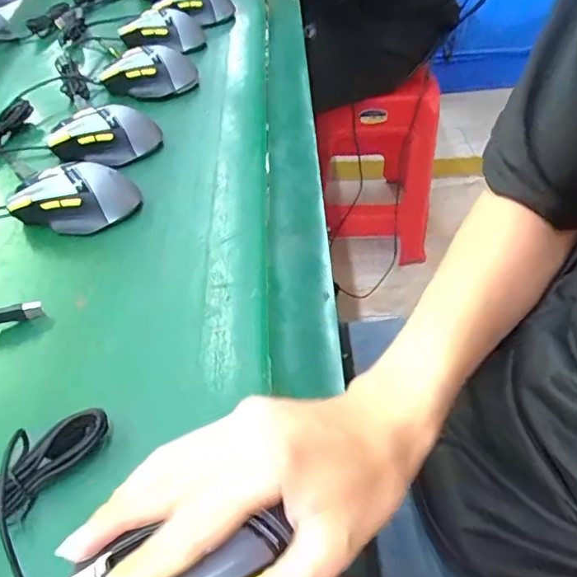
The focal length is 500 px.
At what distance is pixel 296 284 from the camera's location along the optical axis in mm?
406

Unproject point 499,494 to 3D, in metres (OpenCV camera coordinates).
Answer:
(0.132, 0.129, 0.311)

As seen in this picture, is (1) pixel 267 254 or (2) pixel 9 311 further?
(1) pixel 267 254

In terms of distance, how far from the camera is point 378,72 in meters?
1.103

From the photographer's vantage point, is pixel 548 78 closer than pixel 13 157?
Yes

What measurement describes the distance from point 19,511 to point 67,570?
0.045m

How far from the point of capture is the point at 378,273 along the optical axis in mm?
1375

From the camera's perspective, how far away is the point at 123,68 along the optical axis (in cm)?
59.1

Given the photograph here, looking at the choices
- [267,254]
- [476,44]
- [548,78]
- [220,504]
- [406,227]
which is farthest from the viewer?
[476,44]

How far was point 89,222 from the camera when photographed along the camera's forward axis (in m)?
0.445

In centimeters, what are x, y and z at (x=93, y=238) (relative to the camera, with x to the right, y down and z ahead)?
(-17.7, -4.5, 44.7)

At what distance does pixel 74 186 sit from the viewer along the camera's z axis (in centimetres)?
43.9

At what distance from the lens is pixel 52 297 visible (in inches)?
15.79

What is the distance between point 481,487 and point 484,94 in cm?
199.5

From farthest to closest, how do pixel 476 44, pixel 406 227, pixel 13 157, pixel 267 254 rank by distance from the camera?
1. pixel 476 44
2. pixel 406 227
3. pixel 13 157
4. pixel 267 254

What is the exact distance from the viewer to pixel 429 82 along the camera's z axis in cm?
115.5

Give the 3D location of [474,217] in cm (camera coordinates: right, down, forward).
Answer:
(13.5, -5.1, 37.1)

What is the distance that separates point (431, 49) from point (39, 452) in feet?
3.780

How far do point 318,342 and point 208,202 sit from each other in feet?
0.644

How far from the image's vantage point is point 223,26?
2.483ft

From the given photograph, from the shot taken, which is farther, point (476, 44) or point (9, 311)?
point (476, 44)

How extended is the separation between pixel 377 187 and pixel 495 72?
0.748 meters

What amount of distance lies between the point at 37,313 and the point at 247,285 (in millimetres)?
168
